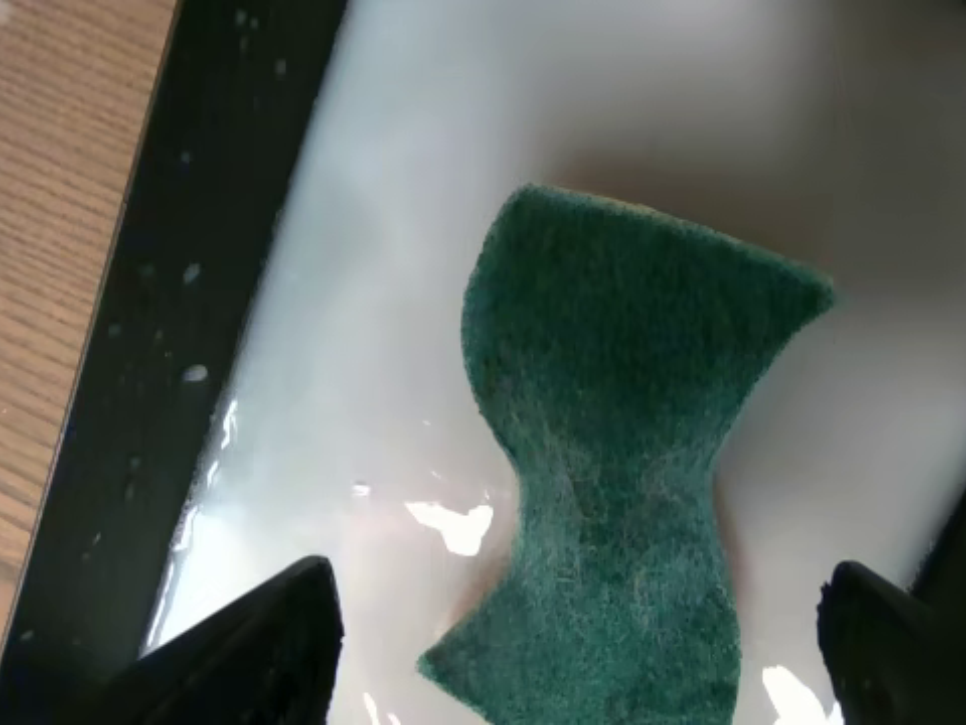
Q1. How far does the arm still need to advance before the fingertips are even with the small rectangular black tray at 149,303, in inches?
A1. The small rectangular black tray at 149,303: 2 in.

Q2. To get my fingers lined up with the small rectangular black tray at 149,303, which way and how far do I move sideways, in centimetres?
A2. Roughly 9 cm to the left for the small rectangular black tray at 149,303.

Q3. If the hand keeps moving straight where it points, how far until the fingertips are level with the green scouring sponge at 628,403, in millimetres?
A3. Around 33 mm to go.

